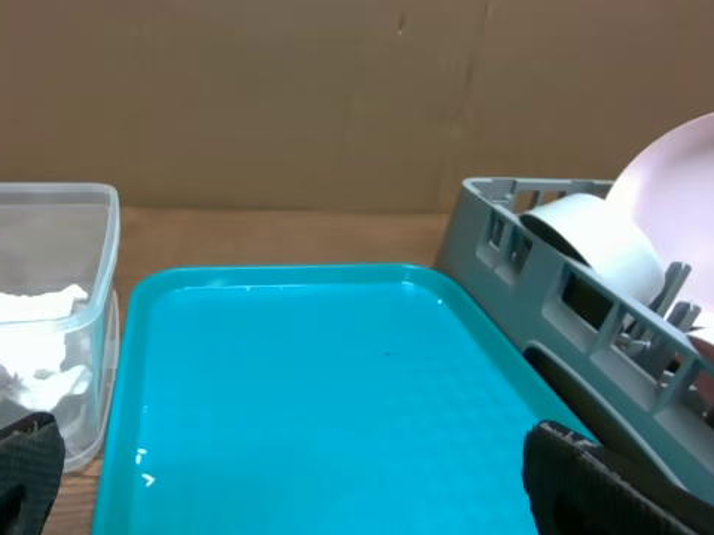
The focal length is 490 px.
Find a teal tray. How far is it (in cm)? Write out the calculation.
Location: (332, 400)
Opposite edges: (114, 401), (559, 398)
Apparent size = √((559 − 114)² + (401 − 398)²) = 445 px
Actual size ≈ 30.4 cm
Distance from the camera = focal length × actual size / apparent size = 490 × 30.4 / 445 = 33.5 cm
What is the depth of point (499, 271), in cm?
41.7
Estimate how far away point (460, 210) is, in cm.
46.9
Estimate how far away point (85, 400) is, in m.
0.253
